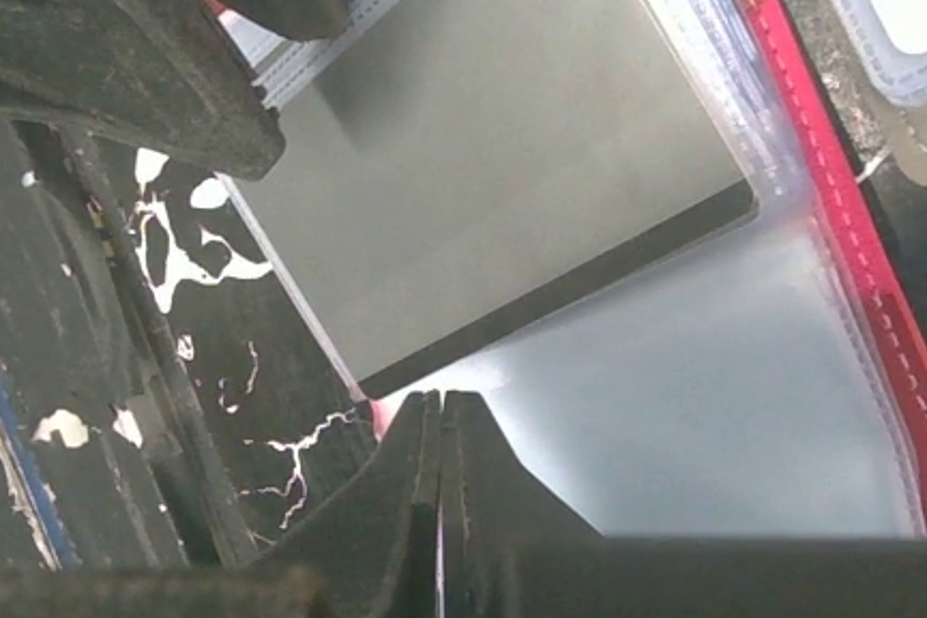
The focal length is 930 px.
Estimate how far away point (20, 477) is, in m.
0.295
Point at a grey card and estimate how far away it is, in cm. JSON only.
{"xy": [509, 164], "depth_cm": 14.2}
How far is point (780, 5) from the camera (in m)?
0.129
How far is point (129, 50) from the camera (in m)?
0.118
